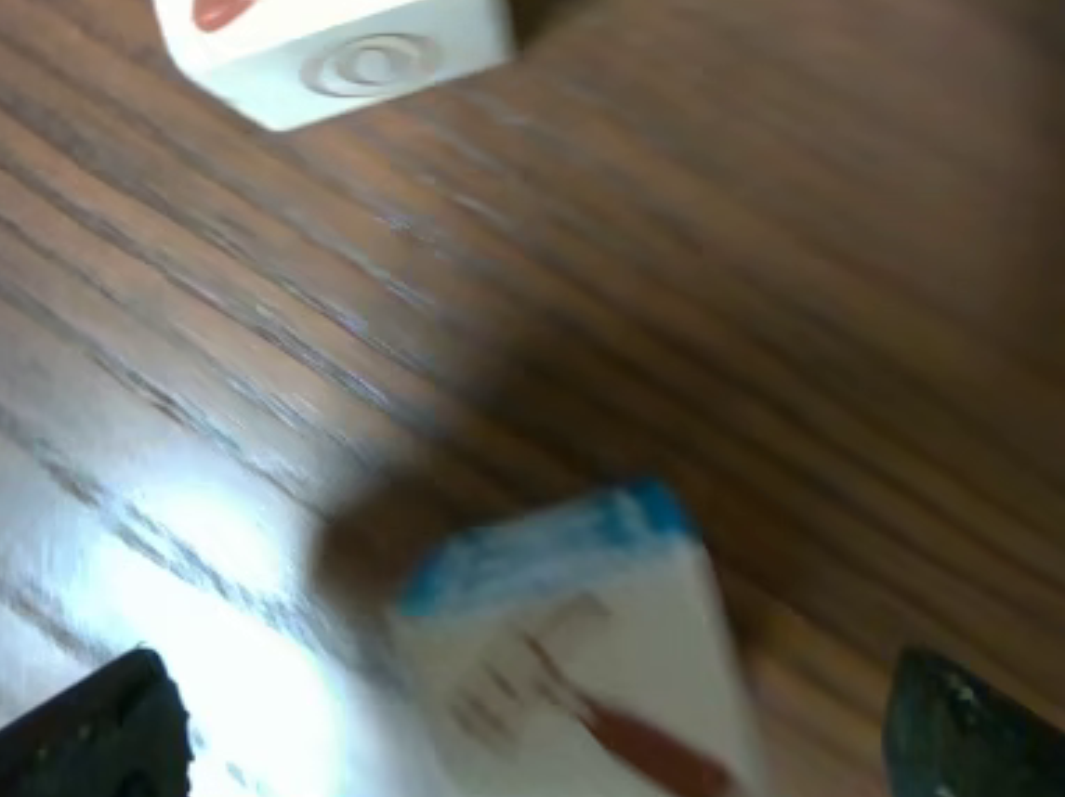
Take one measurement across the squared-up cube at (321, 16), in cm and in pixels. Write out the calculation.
Real size ≈ 3.3 cm
Endpoints: (157, 16), (506, 16)
Size in pixels = 506 − 157 = 349 px
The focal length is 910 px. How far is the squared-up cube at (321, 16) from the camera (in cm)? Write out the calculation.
Depth = focal length × real size / size in pixels = 910 × 3.3 / 349 = 8.6 cm
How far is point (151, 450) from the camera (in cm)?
11.7
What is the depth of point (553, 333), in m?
0.113
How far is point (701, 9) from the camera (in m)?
0.108
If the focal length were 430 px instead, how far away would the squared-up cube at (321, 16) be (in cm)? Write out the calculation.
Depth = focal length × real size / size in pixels = 430 × 3.3 / 349 = 4.1 cm
